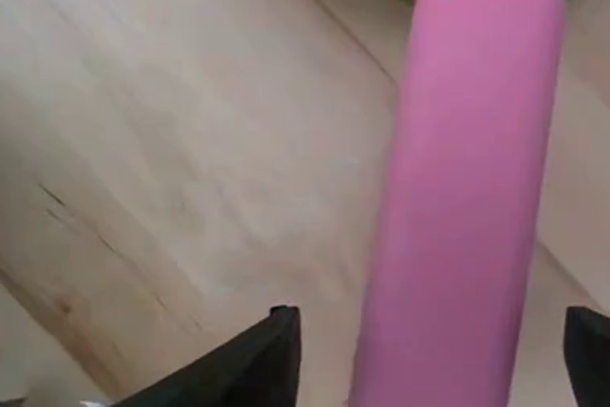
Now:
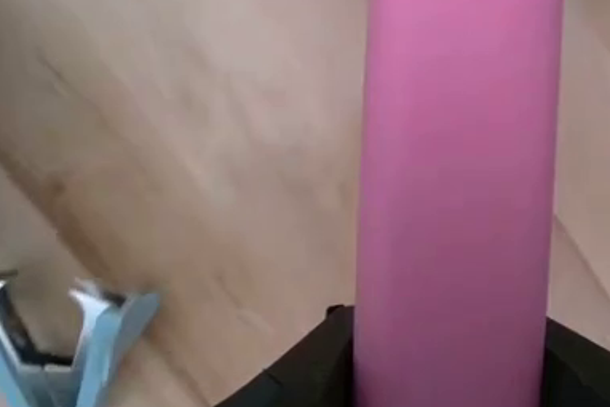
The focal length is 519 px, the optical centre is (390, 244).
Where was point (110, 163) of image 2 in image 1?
[113, 278]
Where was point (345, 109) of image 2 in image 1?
[335, 193]
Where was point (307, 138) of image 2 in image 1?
[300, 227]
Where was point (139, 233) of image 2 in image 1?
[146, 344]
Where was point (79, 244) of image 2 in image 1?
[88, 362]
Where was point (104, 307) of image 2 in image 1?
out of view
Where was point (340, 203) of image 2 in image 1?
[342, 288]
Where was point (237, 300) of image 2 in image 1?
hidden
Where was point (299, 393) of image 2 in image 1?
on the gripper
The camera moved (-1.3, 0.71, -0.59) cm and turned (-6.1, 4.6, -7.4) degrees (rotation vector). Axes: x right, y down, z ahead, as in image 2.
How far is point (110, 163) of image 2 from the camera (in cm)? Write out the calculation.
Match in image 1: (113, 278)
Lens distortion: small
Without the rotation = (113, 278) rotated by (6.1, -4.6, 7.4) degrees = (58, 183)
Shift in x = 58 − 110 = -52 px
Pixels from centre = 58 − 390 = -332 px
Depth = (focal length × move right − pixels from centre × move ahead) / shift = (519 × (-1.3) − (-332) × (-0.59)) / (-52) = (-674.7 − 195.88) / (-52) = -870.58 / (-52) = 16.7 cm
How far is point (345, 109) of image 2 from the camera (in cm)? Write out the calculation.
Match in image 1: (335, 193)
Lens distortion: small
Without the rotation = (335, 193) rotated by (6.1, -4.6, 7.4) degrees = (302, 126)
Shift in x = 302 − 345 = -43 px
Pixels from centre = 302 − 390 = -88 px
Depth = (focal length × move right − pixels from centre × move ahead) / shift = (519 × (-1.3) − (-88) × (-0.59)) / (-43) = (-674.7 − 51.92) / (-43) = -726.62 / (-43) = 16.9 cm
